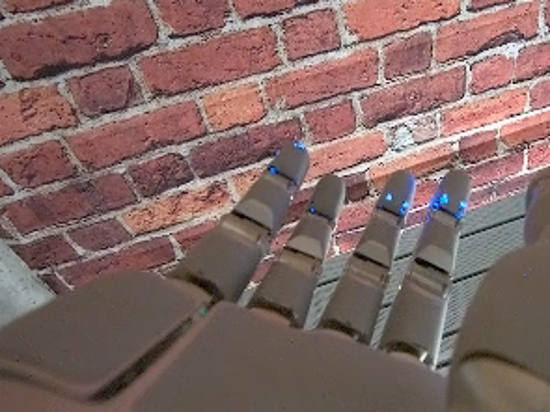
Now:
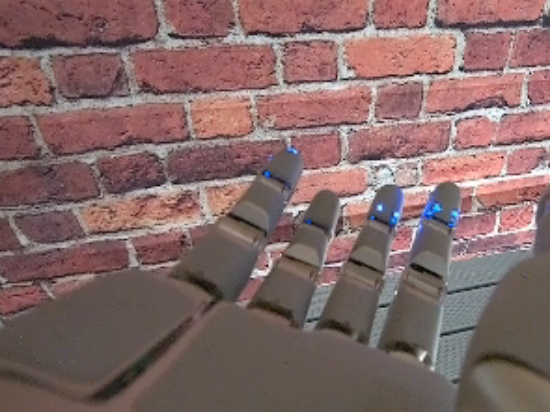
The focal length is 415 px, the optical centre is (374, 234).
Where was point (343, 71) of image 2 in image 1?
[346, 37]
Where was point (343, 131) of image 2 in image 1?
[355, 98]
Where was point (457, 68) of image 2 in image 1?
[465, 8]
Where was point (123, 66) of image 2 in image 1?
[133, 75]
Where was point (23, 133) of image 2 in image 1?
[58, 156]
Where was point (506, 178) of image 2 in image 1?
[530, 113]
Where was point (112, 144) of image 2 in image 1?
[138, 151]
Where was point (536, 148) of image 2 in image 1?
out of view
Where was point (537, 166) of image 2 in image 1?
out of view
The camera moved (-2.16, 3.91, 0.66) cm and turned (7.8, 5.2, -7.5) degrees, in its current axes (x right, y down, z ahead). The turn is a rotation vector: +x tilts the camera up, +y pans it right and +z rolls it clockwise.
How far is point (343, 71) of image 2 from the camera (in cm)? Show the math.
In image 1: (346, 37)
Lens distortion: small, but non-square pixels can throw off triangulation
Depth by eye ≈ 64.1 cm
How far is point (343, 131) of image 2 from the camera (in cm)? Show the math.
In image 1: (355, 98)
Lens distortion: small, but non-square pixels can throw off triangulation
Depth by eye ≈ 70.0 cm
